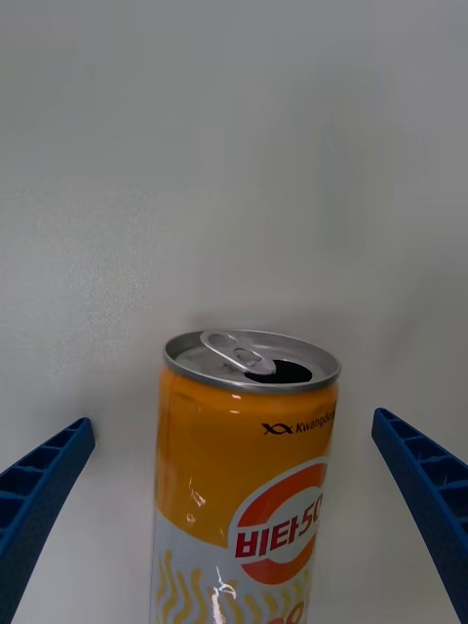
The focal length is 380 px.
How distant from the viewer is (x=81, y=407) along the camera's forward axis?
13.9cm

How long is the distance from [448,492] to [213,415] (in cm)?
6.9

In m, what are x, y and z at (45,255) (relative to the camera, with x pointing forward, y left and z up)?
(0.126, 0.062, 0.019)

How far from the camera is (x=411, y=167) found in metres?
0.136

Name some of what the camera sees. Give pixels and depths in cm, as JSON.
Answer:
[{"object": "slim orange-and-silver drink can", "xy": [245, 478], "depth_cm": 9.3}]

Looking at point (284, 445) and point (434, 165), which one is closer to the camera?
point (284, 445)

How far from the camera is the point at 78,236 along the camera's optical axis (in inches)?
4.95

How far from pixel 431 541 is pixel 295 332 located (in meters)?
0.074

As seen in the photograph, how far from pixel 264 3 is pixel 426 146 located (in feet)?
0.235

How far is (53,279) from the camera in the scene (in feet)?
0.419

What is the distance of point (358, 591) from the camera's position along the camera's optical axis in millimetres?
176

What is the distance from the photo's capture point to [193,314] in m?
0.137

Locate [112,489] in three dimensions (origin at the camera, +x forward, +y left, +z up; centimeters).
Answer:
(14.8, 4.7, -6.9)

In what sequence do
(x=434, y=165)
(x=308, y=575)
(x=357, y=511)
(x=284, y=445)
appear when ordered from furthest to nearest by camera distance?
1. (x=357, y=511)
2. (x=434, y=165)
3. (x=308, y=575)
4. (x=284, y=445)

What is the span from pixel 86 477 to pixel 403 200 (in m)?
0.157

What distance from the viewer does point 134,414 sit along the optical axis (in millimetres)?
142

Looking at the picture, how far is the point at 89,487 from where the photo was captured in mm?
146

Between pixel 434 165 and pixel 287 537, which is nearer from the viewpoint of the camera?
pixel 287 537
